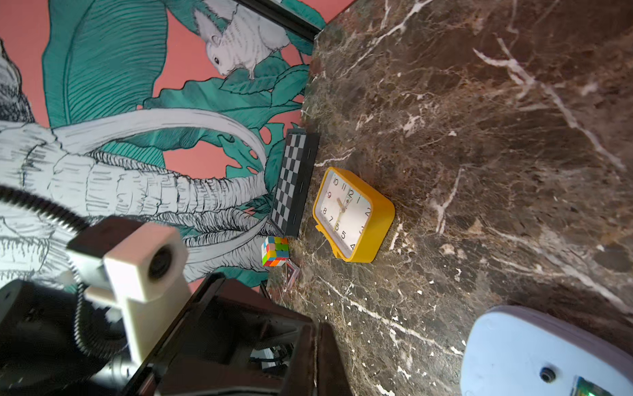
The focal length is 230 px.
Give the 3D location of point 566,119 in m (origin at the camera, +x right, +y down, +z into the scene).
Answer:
(0.199, -0.058, 0.187)

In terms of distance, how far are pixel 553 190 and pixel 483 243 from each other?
0.066 m

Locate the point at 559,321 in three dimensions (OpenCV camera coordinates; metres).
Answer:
(0.174, 0.082, 0.164)

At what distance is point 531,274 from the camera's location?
19.1 centimetres

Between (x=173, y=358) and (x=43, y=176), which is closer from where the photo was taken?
(x=173, y=358)

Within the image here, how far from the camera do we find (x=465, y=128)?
0.253 m

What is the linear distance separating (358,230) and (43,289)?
312 millimetres

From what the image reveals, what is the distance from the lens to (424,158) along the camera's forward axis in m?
0.291

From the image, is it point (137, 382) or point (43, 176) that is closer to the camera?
point (137, 382)

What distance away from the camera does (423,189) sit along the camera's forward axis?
0.942 feet

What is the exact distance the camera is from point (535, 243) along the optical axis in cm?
19.1

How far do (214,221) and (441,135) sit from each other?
58.2 cm

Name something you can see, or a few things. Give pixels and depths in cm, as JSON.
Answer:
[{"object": "white dial", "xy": [353, 215], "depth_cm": 35.1}]

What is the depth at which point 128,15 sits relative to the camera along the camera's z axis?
1.606 ft

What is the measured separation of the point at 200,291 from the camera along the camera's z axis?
183 millimetres

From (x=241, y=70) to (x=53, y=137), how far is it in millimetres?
422

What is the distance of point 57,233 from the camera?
0.488m

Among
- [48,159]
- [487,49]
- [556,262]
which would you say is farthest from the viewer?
[48,159]
